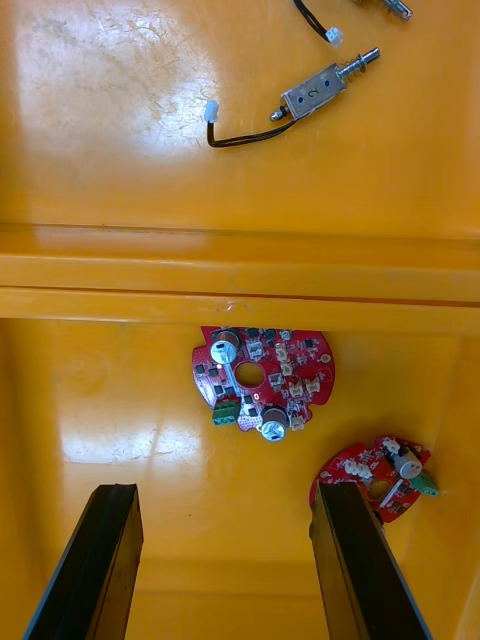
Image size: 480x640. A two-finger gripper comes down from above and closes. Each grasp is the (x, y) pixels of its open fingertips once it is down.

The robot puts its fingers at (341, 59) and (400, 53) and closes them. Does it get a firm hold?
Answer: No

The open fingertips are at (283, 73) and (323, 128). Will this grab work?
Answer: Yes

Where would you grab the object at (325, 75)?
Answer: [[302, 57], [336, 122]]

